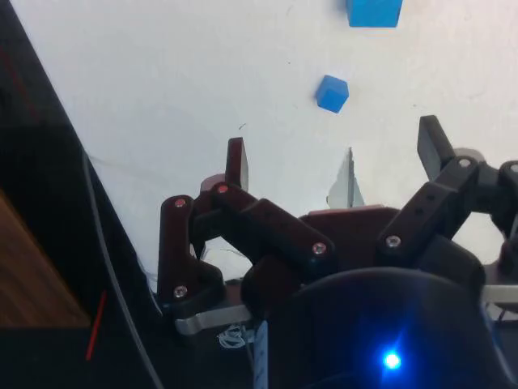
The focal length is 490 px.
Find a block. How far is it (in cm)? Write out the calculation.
Pixel: (333, 91)
Endpoints: (327, 108), (338, 78)
Apparent span = sqrt((338 - 327)**2 + (108 - 78)**2) = 32 px
Actual span ~ 3.9 cm
Distance from the camera = focal length * actual span / apparent span = 490 * 3.9 / 32 = 59.7 cm
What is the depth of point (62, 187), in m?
1.353
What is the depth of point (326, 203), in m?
0.773
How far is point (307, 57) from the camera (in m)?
0.585
